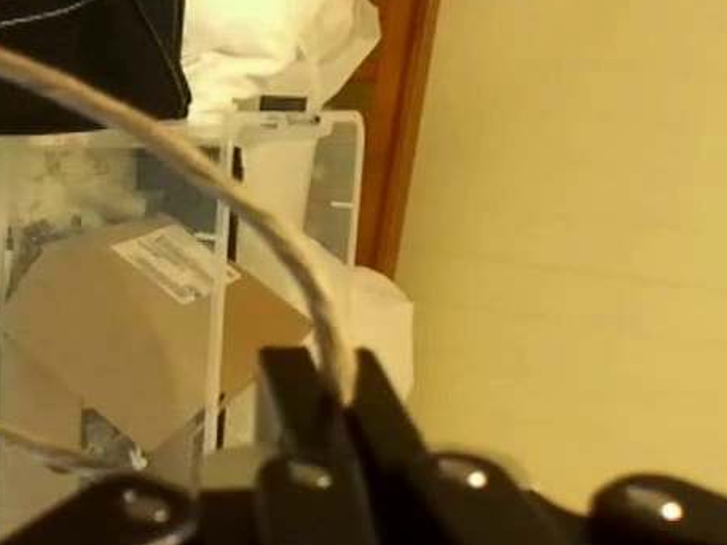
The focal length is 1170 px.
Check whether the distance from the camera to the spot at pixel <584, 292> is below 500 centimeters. yes
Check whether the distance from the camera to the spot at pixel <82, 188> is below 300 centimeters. yes
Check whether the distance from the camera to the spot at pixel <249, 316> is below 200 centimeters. yes
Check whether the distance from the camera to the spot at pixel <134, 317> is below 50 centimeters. no
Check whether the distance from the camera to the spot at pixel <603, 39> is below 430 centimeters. yes
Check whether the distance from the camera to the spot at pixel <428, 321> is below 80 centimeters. no
